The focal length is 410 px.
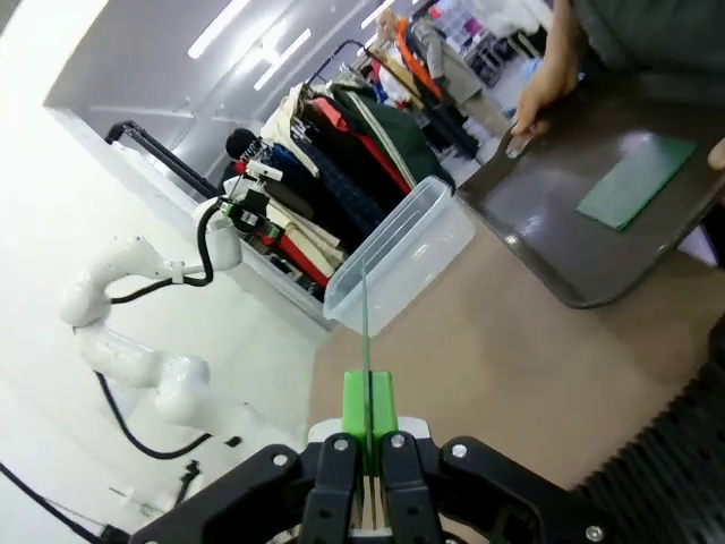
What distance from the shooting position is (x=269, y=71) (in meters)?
4.715

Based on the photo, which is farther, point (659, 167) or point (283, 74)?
point (283, 74)

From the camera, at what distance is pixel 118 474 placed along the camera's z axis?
2306mm

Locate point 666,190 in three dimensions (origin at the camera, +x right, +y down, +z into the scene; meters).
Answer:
(0.283, -0.086, 0.301)

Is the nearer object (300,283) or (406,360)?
(406,360)

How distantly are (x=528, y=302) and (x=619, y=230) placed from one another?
0.162 meters

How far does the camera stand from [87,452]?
7.314 feet

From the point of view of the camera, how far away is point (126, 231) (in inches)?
70.41

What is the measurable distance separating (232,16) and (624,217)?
135.82 inches

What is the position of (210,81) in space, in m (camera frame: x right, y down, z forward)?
(-1.498, -1.961, 3.436)

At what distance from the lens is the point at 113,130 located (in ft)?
6.104

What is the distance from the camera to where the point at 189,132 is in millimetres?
3976

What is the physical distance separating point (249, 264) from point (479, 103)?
7.043 ft

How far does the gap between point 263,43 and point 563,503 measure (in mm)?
4601

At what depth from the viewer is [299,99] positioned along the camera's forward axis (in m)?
1.848

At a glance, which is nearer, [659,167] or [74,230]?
[659,167]

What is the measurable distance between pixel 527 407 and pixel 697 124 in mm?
339

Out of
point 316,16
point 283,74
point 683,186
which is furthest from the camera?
point 283,74

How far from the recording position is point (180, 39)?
234.9cm

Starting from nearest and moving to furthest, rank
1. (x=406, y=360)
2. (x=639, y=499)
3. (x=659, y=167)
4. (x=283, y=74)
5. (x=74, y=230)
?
1. (x=639, y=499)
2. (x=659, y=167)
3. (x=406, y=360)
4. (x=74, y=230)
5. (x=283, y=74)

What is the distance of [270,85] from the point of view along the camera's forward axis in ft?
17.257

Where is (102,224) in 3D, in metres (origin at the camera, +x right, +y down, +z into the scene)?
(-1.332, -0.295, 1.767)

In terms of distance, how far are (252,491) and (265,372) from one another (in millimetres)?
2069
